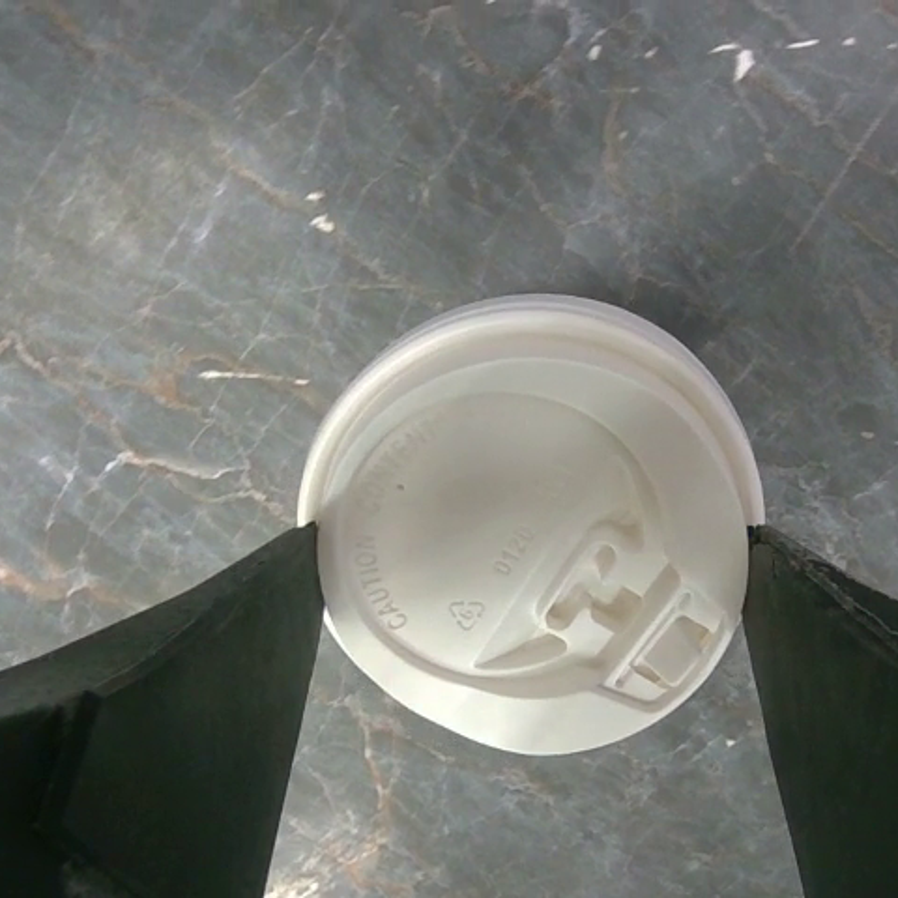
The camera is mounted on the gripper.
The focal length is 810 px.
| the white sip lid camera distance (cm) | 14.2 |
| true width of the white sip lid (cm) | 8.4 |
